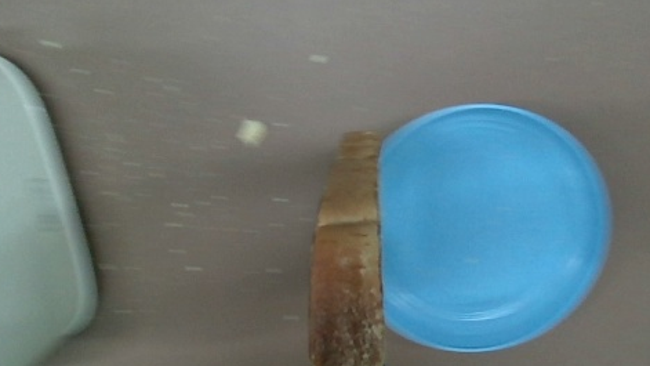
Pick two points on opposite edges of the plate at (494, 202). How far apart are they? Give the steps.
True size ≈ 19.6 cm
Edges: (491, 105), (500, 348)
Apparent size = √((500 - 491)² + (348 - 105)²) = 243 px
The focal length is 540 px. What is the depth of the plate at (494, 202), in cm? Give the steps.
Depth = focal length · true size / apparent size = 540 · 19.6 / 243 = 43.6 cm
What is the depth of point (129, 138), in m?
0.41
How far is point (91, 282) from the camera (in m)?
0.43
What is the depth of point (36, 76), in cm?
39.4
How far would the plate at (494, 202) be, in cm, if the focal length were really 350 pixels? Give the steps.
Depth = focal length · true size / apparent size = 350 · 19.6 / 243 = 28.2 cm
